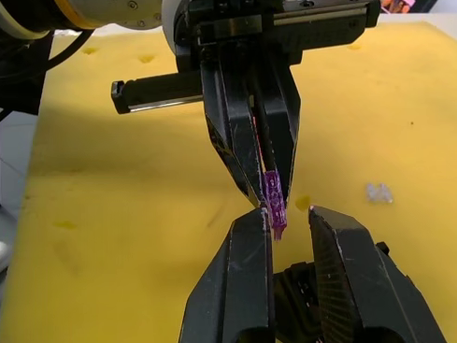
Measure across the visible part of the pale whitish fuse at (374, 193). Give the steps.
Actual size ~ 2.1 cm
Edges: (365, 193), (392, 193)
Apparent size = 392 - 365 = 27 px
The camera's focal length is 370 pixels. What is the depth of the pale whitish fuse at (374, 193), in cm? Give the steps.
Depth = focal length * actual size / apparent size = 370 * 2.1 / 27 = 28.8 cm
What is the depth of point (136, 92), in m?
0.169
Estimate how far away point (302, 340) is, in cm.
17.9
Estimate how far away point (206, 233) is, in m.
0.233
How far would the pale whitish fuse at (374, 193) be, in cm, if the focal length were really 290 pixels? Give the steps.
Depth = focal length * actual size / apparent size = 290 * 2.1 / 27 = 22.6 cm
